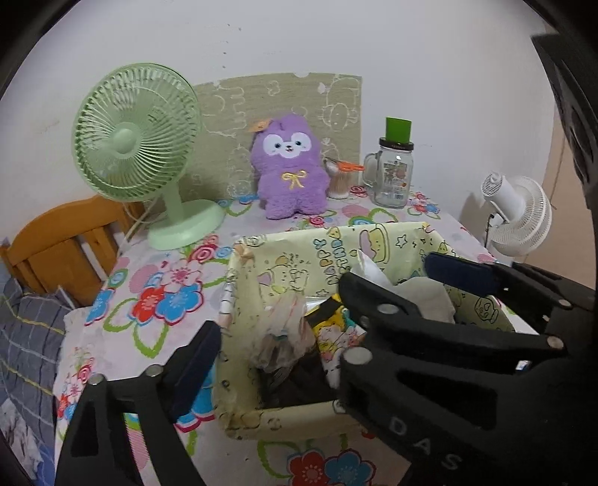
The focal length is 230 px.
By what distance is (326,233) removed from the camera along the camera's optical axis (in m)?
0.205

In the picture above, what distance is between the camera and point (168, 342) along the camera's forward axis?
8.83 inches

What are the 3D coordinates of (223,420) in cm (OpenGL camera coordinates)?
(-3.6, -7.4, -8.4)

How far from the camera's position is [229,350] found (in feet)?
0.398

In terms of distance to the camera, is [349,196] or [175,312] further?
[349,196]

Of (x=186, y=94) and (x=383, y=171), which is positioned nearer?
(x=186, y=94)

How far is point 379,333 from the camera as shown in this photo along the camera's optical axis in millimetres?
73

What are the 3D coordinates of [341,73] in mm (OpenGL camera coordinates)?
(90, 419, -380)

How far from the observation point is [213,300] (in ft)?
0.907

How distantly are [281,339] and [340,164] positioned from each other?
393mm

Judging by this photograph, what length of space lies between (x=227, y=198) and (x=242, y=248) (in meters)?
0.380

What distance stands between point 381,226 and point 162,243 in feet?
1.207

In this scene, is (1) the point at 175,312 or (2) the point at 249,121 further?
(2) the point at 249,121

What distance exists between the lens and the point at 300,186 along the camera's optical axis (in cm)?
39.6

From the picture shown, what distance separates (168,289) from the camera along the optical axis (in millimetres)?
293

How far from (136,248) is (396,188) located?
54.1 centimetres

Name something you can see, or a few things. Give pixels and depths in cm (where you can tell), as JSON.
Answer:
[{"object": "white fan", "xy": [520, 217]}, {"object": "wooden chair", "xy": [67, 246]}, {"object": "yellow cartoon-print fabric basket", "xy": [299, 262], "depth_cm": 21.6}, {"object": "clear plastic packet", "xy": [283, 329]}, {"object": "yellow cartoon pouch", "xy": [336, 329], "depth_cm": 15.9}, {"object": "purple plush", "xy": [289, 175], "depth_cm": 39.1}]

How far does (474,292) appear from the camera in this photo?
10.8 cm
